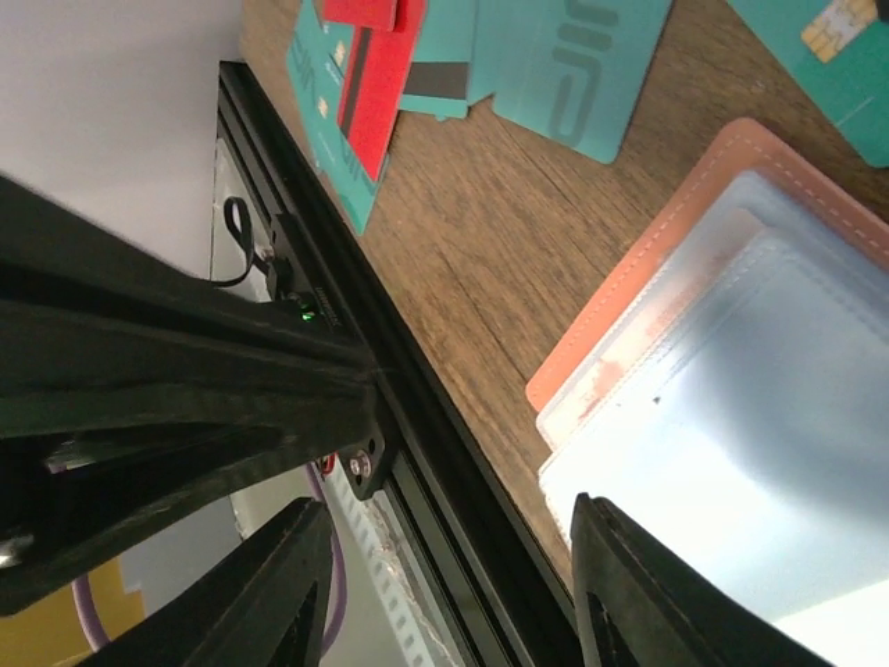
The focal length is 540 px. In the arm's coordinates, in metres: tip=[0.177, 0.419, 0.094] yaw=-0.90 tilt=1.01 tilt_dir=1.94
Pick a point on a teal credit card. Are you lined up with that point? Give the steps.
Teal credit card: at (578, 56)
Going straight down, the gripper lands at: (673, 451)
Error right in the image ≈ -0.043 m
Error up in the image ≈ 0.100 m
Image right, in the arm's axes = (cos(yaw), sin(yaw)) = (cos(-0.90), sin(-0.90)) = (0.622, -0.783)
Image up, in the arm's axes = (-sin(yaw), cos(yaw)) = (0.783, 0.622)
Move = error right × image right + error up × image up = -0.043 × (0.622, -0.783) + 0.100 × (0.783, 0.622) = (0.052, 0.096) m
New position = tip + move = (0.177, 0.419) + (0.052, 0.096) = (0.229, 0.515) m
Length of the move = √(0.052² + 0.096²) = 0.109 m
Lined up (within 0.02 m)? 0.109 ≥ 0.02, so no
